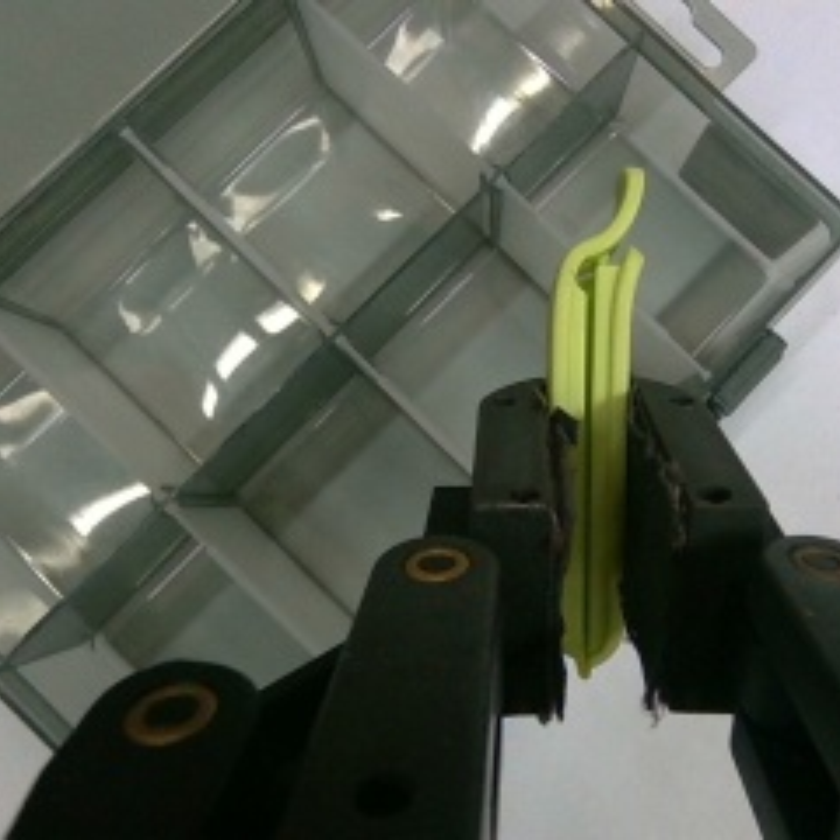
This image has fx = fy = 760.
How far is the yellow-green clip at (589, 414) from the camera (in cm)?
9.1
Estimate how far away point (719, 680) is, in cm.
7.9
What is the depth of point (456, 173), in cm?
17.8
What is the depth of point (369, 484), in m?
0.195
